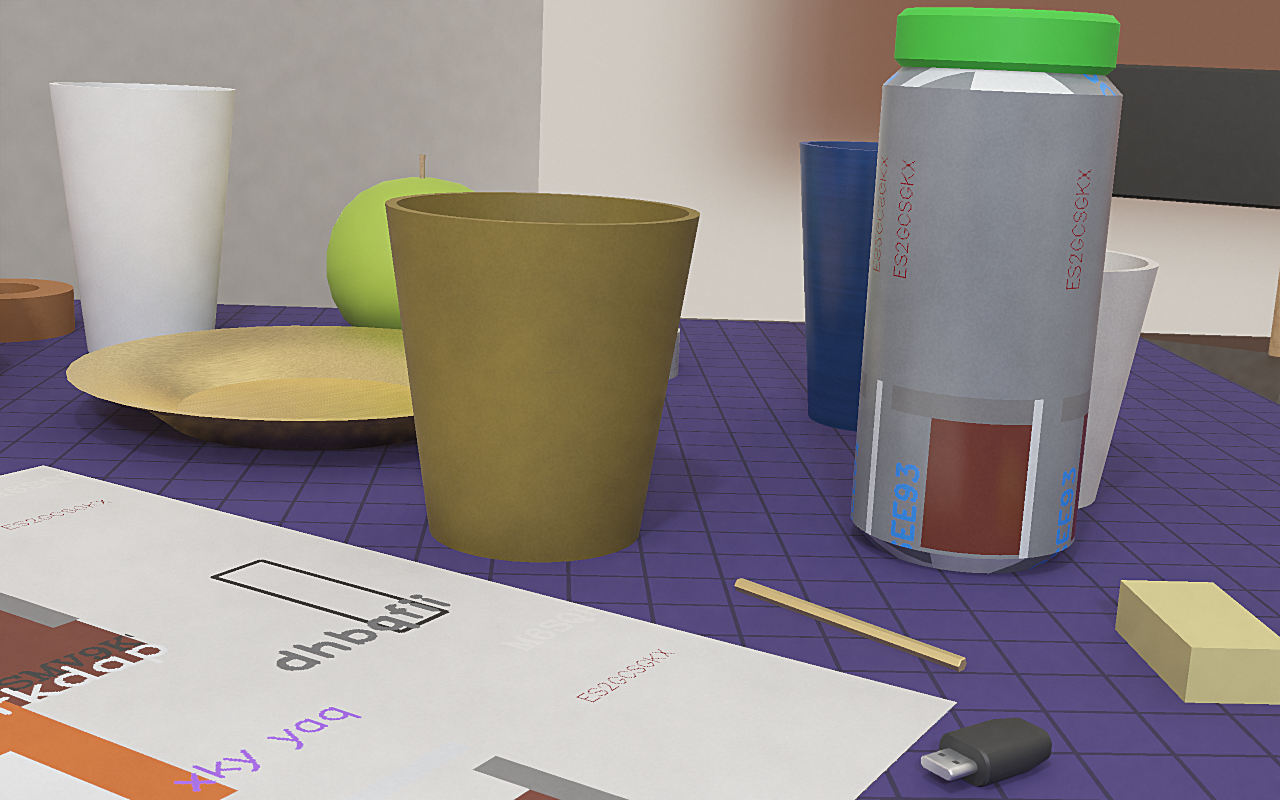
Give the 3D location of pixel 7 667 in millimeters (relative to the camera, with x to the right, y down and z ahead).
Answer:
(-134, 57, 324)

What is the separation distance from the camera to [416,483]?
474 millimetres

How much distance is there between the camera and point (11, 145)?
3.45m

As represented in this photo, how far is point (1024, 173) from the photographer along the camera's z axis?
1.257 ft

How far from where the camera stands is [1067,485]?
0.41m

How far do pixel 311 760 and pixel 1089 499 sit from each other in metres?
0.28

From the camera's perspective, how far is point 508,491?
0.40 m

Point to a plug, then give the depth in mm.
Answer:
(989,751), 287 mm

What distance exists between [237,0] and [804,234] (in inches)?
148.89

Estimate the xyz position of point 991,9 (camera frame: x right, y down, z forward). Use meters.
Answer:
(0.087, -0.097, 0.380)

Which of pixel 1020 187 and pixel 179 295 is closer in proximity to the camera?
pixel 1020 187

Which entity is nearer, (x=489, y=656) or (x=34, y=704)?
(x=34, y=704)

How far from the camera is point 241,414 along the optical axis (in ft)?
1.76

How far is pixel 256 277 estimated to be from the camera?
13.963 ft

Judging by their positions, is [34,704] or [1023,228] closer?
[34,704]

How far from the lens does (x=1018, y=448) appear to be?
0.40 m

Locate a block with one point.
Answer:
(1200, 641)

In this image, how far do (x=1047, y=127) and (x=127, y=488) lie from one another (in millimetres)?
281

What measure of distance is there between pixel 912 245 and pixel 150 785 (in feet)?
0.75
